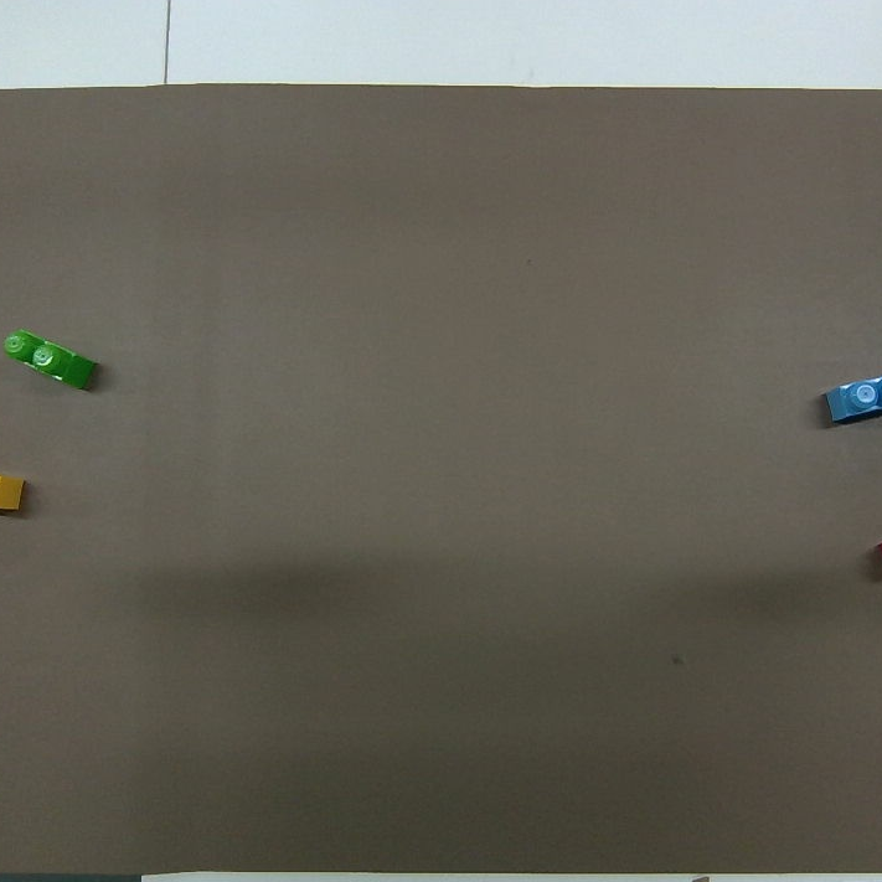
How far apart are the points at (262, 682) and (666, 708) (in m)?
0.397
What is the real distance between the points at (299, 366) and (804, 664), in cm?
58.8
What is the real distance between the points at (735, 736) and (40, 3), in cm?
105.6
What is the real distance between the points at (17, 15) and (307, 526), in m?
0.638
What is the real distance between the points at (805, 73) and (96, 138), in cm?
75.3
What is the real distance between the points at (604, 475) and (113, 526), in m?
0.491
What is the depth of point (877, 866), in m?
0.812
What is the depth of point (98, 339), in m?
0.871
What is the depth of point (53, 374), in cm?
83.7
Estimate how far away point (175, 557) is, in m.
0.844
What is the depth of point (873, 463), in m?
0.852
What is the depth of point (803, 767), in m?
0.824
